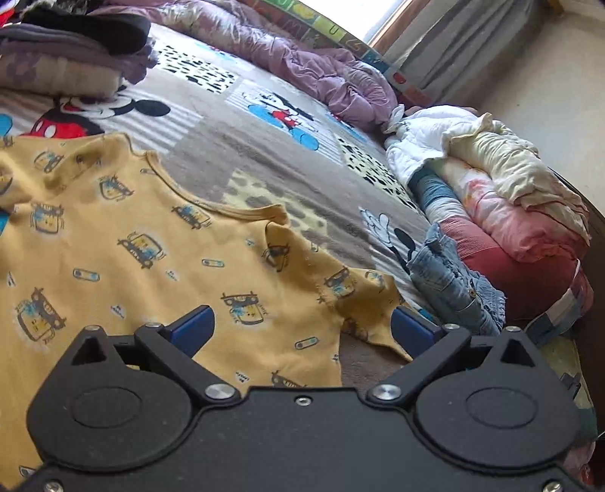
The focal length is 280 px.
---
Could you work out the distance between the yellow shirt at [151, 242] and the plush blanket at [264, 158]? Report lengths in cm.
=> 25.6
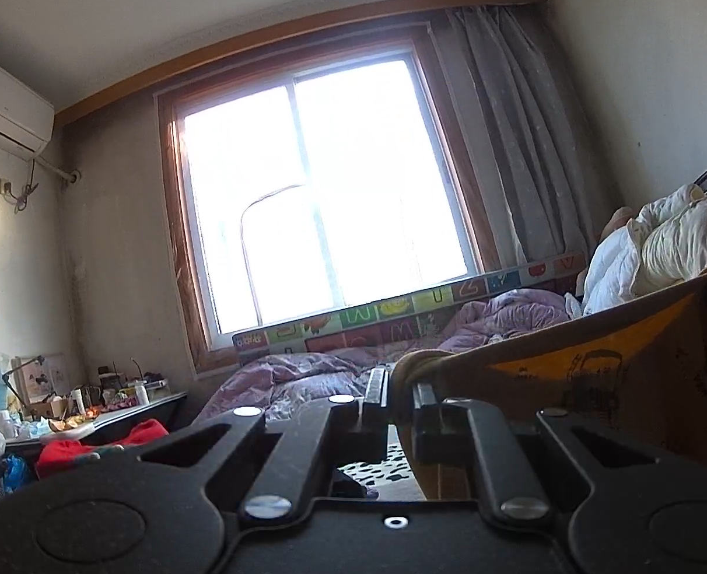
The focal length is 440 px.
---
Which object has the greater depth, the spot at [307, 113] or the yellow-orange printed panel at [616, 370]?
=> spot at [307, 113]
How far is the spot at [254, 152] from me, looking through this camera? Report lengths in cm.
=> 220.4
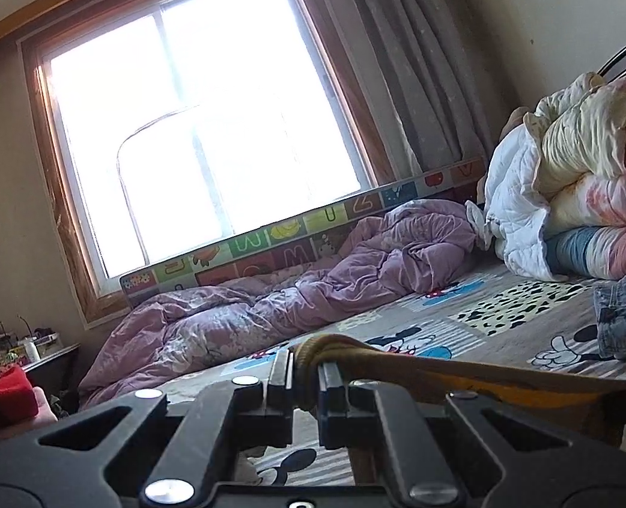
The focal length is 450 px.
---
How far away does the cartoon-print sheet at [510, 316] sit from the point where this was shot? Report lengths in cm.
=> 89.3
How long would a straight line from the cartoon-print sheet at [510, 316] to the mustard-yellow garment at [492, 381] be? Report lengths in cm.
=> 82.7
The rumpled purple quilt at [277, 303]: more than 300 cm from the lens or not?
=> No
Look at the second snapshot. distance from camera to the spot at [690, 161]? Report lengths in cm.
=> 130.5
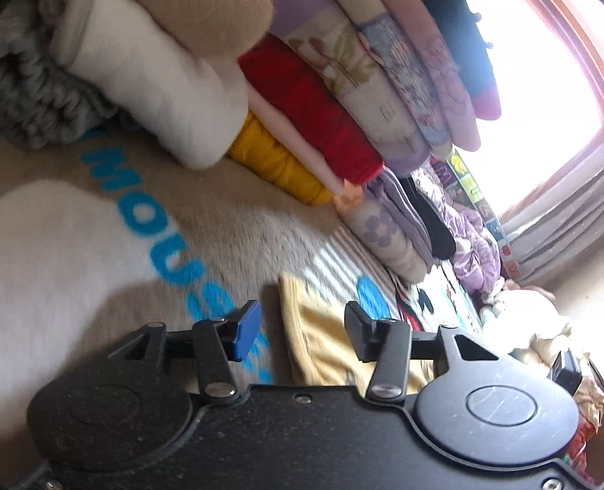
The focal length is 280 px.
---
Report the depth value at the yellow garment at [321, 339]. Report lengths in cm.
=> 20.0
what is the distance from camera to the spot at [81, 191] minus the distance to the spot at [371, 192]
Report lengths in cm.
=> -24.5
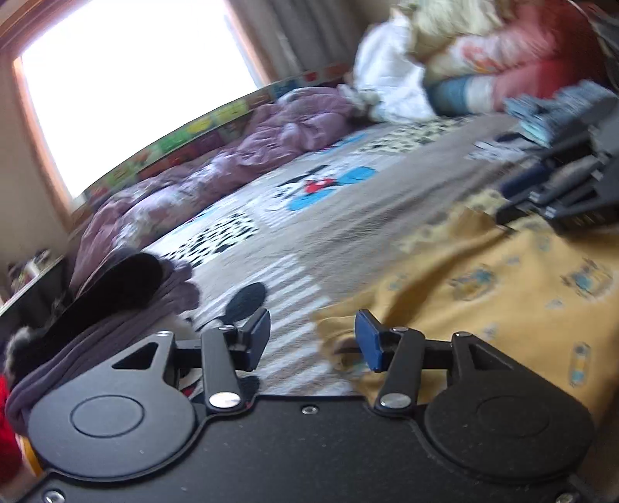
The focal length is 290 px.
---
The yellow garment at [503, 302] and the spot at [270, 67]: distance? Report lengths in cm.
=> 174.6
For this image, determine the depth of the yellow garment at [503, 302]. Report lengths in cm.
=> 13.2
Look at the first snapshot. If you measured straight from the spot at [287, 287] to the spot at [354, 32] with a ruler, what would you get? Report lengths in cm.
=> 175.9
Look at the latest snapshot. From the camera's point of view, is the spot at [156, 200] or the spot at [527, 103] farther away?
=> spot at [156, 200]
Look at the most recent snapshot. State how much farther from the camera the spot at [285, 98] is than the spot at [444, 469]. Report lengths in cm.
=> 130.1
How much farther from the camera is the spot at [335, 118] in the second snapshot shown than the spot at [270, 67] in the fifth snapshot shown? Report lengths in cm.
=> 74.9
